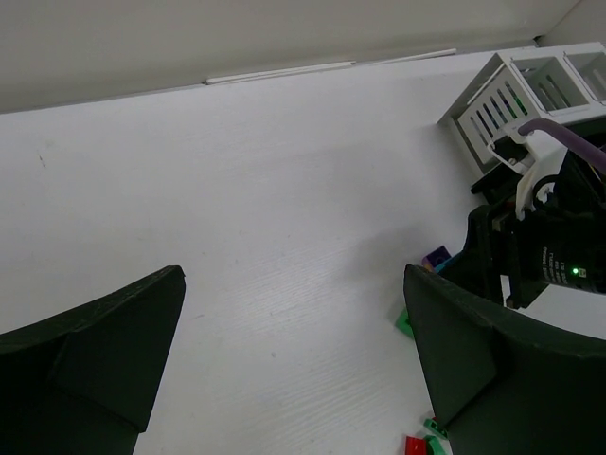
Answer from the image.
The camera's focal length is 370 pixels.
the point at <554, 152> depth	281 mm
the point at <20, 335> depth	81 mm
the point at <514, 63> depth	428 mm
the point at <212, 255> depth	385 mm
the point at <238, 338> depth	360 mm
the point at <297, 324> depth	379 mm
